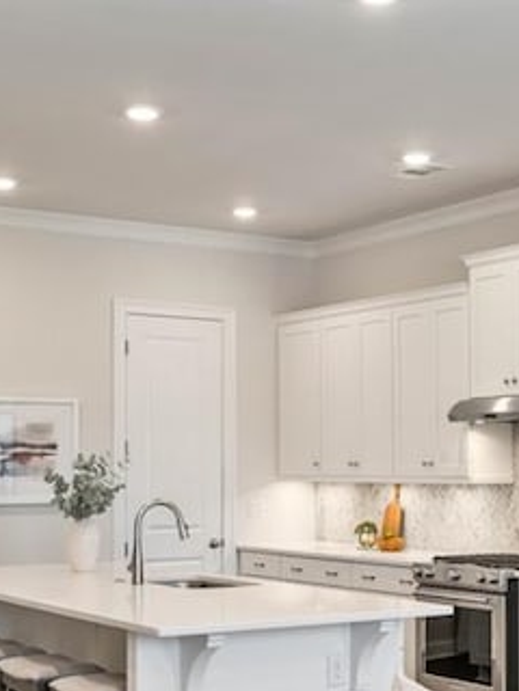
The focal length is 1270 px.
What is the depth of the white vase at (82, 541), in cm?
611.3
